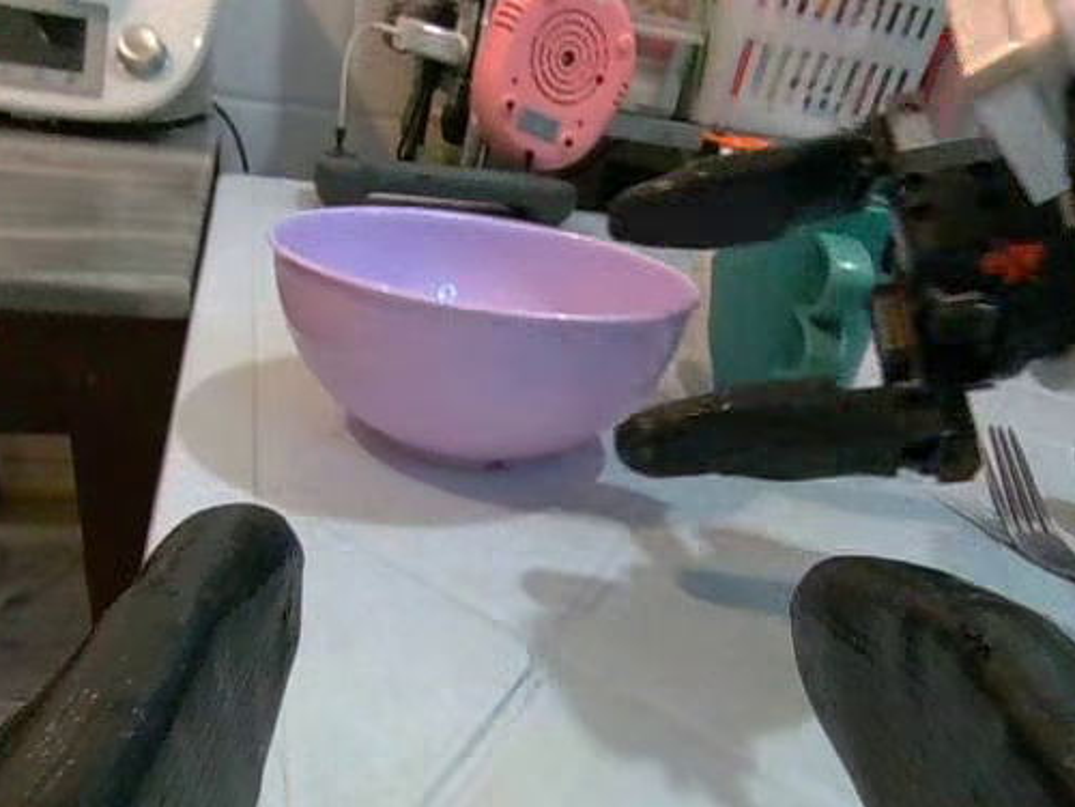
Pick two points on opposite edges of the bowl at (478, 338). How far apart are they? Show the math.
Actual span ≈ 12.1 cm
Edge pixels: (280, 297), (659, 377)
Span in pixels = sqrt((659 - 280)^2 + (377 - 297)^2) = 387 px
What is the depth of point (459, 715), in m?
0.189
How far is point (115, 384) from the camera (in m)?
0.452
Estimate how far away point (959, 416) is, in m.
0.190
